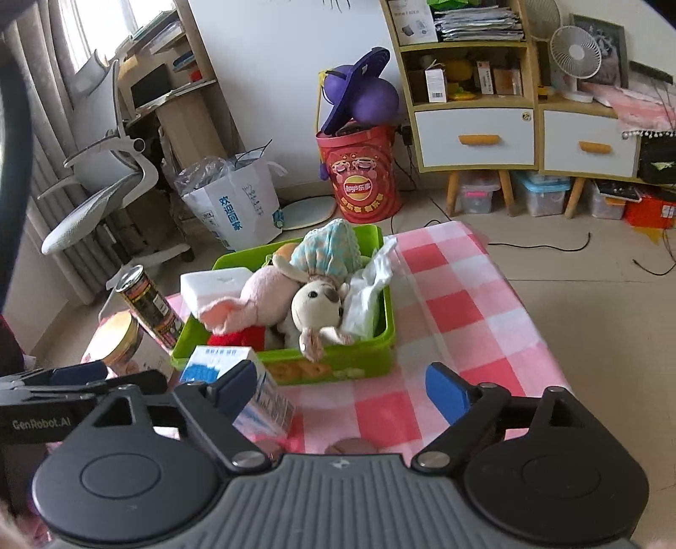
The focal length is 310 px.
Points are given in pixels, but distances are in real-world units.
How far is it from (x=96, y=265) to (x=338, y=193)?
132.9 cm

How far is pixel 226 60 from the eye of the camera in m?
0.997

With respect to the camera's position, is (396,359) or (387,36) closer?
(396,359)

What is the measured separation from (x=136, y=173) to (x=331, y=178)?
0.777 meters

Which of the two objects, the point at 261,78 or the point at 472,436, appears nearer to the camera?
the point at 472,436

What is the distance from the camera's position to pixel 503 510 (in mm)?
38

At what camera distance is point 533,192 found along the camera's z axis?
0.871 meters

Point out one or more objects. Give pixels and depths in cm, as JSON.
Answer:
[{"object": "cream plush animal", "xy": [314, 305], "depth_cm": 29.3}, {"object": "white foam block", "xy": [211, 283], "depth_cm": 36.9}, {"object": "carton", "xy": [269, 406], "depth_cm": 26.0}, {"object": "tall can", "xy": [148, 304], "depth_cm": 38.2}, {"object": "pink plush", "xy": [262, 300], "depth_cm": 30.6}, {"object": "green bin", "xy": [372, 362], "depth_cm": 30.1}]

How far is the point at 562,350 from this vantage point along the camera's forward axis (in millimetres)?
583

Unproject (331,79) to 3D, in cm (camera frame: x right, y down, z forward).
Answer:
(-2.7, -68.2, 83.6)

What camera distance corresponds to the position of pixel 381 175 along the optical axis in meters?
1.034

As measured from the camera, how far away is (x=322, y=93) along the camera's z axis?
94.3 cm

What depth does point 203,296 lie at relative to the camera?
1.149 ft

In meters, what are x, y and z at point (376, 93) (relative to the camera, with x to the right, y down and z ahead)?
(0.110, -0.605, 0.814)

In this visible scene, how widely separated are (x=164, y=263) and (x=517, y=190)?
1573 millimetres

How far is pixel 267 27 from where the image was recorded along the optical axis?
86.2 centimetres

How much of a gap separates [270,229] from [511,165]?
916mm
